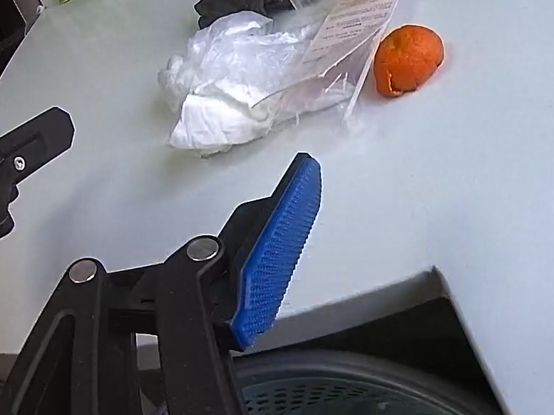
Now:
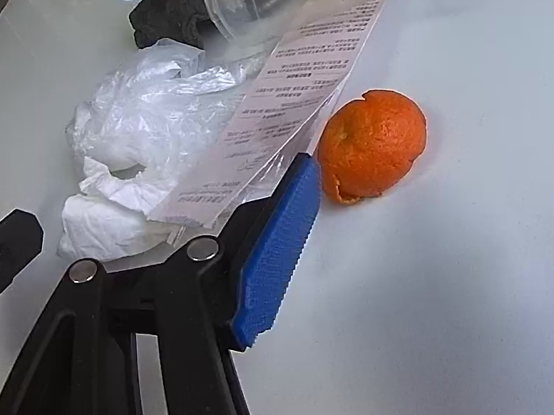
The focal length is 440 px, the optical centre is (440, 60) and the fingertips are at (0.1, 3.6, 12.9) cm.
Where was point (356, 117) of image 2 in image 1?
[401, 35]
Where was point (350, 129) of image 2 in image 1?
[397, 41]
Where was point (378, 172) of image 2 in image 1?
[416, 67]
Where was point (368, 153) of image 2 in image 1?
[410, 54]
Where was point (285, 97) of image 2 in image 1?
[344, 37]
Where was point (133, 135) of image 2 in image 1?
[229, 66]
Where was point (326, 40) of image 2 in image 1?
[367, 6]
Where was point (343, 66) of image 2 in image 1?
[383, 16]
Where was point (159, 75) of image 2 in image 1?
[243, 31]
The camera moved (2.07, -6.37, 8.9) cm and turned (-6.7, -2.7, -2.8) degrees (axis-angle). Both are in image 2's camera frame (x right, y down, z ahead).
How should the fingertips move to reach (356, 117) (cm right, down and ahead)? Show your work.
Same point in image 1: (401, 35)
Lens distortion: small
Corrected for the turn = (401, 35) rotated by (6.7, 2.7, 2.8) degrees = (424, -18)
Shift in y = -18 - 117 = -135 px
Pixels from centre = -18 - 60 = -78 px
Depth = (focal length * move down - pixels from centre * move ahead) / shift = (440 * (-6.37) - (-78) * 8.9) / (-135) = (-2802.8 - (-694.2)) / (-135) = -2108.6 / (-135) = 15.6 cm
Right of the camera = (x - centre x) * depth / focal length = (356 - 440) * 15.6 / 440 = -3.0 cm
Down from the camera = (y - centre y) * depth / focal length = (117 - 60) * 15.6 / 440 = 2.0 cm
Offset = (right, down, depth) - fingertips = (-3.0, 2.0, 15.6) - (0.1, 3.6, 12.9) = (-3.1, -1.6, 2.7) cm
Would closing now pinch that exact spot? no
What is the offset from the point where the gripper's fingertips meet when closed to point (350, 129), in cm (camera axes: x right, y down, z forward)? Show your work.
Same point in image 1: (397, 41)
Lens distortion: small
Corrected for the turn = (397, 41) rotated by (6.7, 2.7, 2.8) degrees = (420, -12)
Shift in y = -12 - 129 = -141 px
Pixels from centre = -12 - 60 = -72 px
Depth = (focal length * move down - pixels from centre * move ahead) / shift = (440 * (-6.37) - (-72) * 8.9) / (-141) = (-2802.8 - (-640.8)) / (-141) = -2162 / (-141) = 15.3 cm
Right of the camera = (x - centre x) * depth / focal length = (350 - 440) * 15.3 / 440 = -3.1 cm
Down from the camera = (y - centre y) * depth / focal length = (129 - 60) * 15.3 / 440 = 2.4 cm
Offset = (right, down, depth) - fingertips = (-3.1, 2.4, 15.3) - (0.1, 3.6, 12.9) = (-3.2, -1.2, 2.4) cm
Would closing now pinch that exact spot? no
